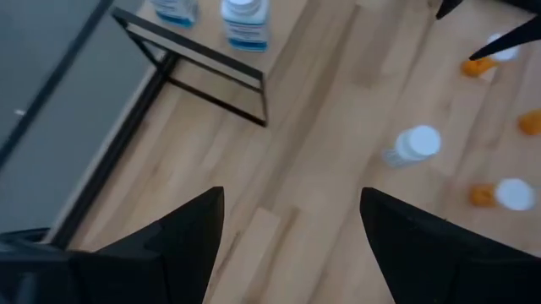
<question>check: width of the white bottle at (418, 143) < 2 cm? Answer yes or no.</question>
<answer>No</answer>
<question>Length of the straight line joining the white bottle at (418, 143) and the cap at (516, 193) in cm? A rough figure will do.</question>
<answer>Best guess: 16 cm.</answer>
